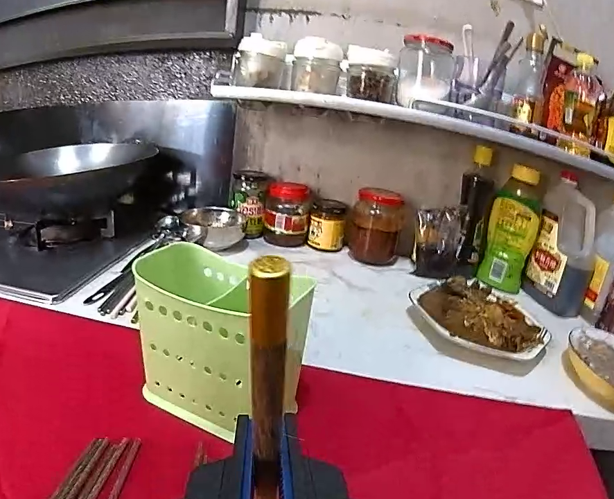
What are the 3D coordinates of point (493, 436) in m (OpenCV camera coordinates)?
(0.196, 0.181, 0.375)

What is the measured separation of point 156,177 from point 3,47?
557mm

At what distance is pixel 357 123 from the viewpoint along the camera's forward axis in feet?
2.59

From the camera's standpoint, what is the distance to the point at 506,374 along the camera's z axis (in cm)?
49.7

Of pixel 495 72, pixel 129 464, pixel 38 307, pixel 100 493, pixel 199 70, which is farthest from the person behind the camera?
pixel 199 70

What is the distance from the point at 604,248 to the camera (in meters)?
0.67

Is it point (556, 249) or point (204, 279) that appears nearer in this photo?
point (204, 279)

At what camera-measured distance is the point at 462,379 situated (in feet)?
1.55

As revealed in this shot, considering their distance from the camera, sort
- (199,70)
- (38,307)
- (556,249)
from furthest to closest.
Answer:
1. (199,70)
2. (556,249)
3. (38,307)

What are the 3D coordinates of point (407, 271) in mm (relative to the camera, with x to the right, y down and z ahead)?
(187, 37, 783)

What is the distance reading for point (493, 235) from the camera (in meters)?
0.76

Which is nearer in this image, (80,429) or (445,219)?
(80,429)

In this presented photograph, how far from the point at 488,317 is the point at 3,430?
24.25 inches

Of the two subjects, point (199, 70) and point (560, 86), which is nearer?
point (560, 86)

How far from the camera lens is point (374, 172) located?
81.5 cm

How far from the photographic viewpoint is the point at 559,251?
27.34 inches

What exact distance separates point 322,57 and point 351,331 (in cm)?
44.1

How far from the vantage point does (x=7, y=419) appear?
30.1cm

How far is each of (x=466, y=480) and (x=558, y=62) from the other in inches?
28.01

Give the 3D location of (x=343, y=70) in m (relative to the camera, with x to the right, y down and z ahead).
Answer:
(0.066, -0.307, 0.683)

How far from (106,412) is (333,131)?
63.8 cm

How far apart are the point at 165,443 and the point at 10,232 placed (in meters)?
0.62

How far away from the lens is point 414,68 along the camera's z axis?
2.147 feet
